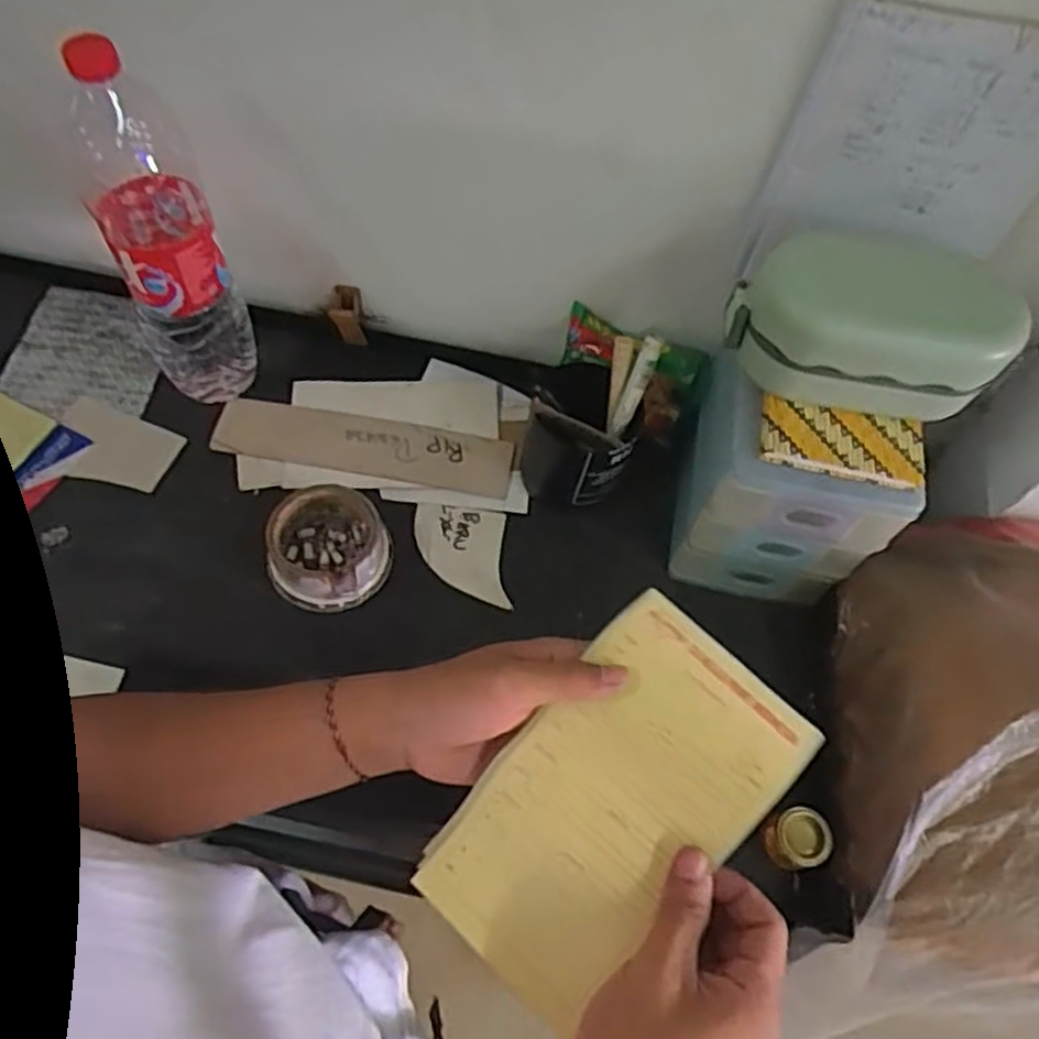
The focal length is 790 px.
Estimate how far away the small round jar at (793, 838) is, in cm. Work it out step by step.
Endpoints: (761, 838), (833, 838)
Real span ≈ 5.3 cm
Span in pixels = 833 − 761 = 72 px
Depth = focal length × real span ÷ span in pixels = 790 × 5.3 ÷ 72 = 58.2 cm
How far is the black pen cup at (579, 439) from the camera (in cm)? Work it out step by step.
Endpoints: (579, 362), (579, 507)
Real span ≈ 12.7 cm
Span in pixels = 507 − 362 = 145 px
Depth = focal length × real span ÷ span in pixels = 790 × 12.7 ÷ 145 = 69.2 cm
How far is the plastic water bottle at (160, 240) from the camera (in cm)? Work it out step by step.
Endpoints: (83, 32), (221, 403)
Real span ≈ 31.5 cm
Span in pixels = √((221 − 83)² + (403 − 32)²) = 396 px
Depth = focal length × real span ÷ span in pixels = 790 × 31.5 ÷ 396 = 62.8 cm
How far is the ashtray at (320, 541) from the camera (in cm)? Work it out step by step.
Endpoints: (329, 484), (329, 613)
Real span ≈ 10.9 cm
Span in pixels = 613 − 484 = 129 px
Depth = focal length × real span ÷ span in pixels = 790 × 10.9 ÷ 129 = 66.8 cm
